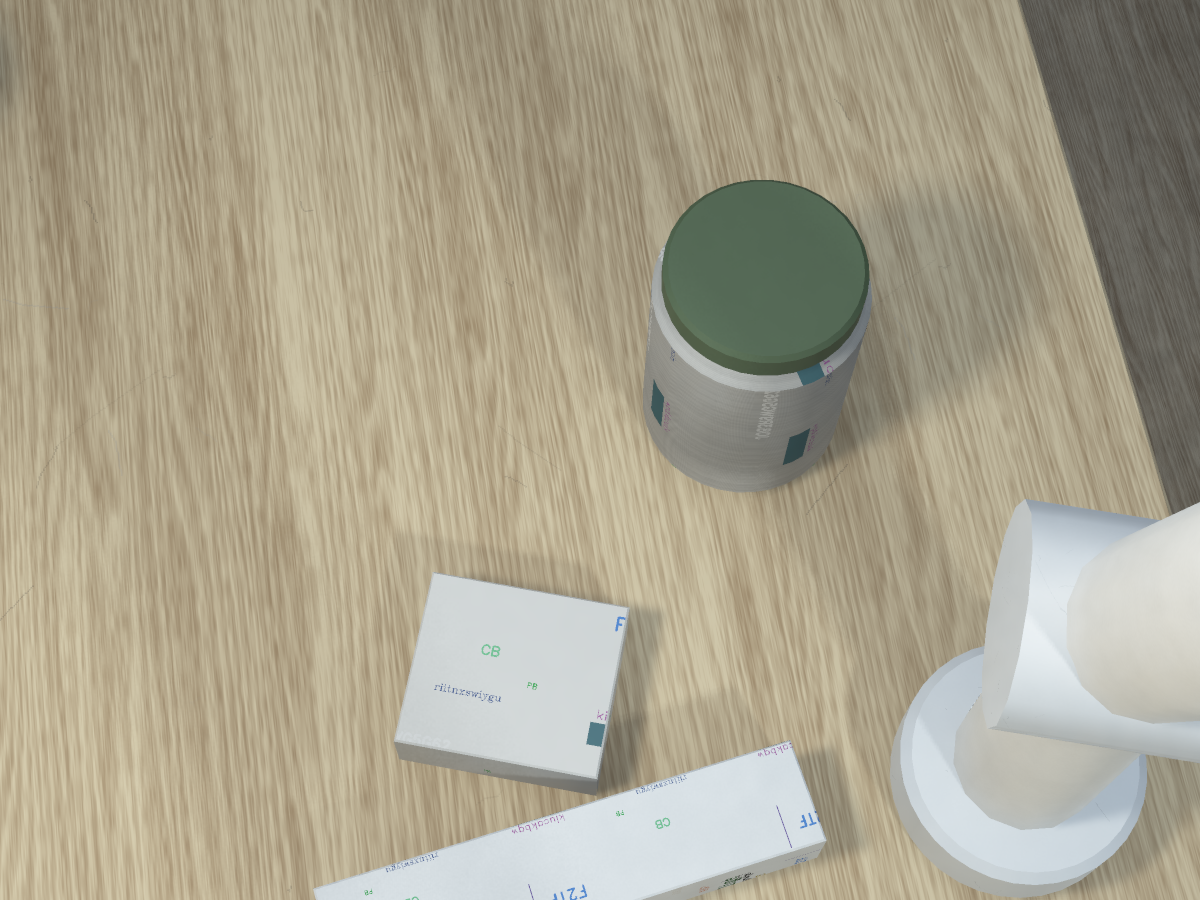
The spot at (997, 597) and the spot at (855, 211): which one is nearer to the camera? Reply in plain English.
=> The spot at (997, 597) is nearer the lens.
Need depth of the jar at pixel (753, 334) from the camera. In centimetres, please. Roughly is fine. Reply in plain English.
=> Approximately 74 cm.
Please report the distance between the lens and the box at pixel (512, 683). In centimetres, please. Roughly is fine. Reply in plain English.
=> Roughly 79 cm from the viewpoint.
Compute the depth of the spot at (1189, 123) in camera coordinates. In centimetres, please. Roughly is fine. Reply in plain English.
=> About 201 cm.
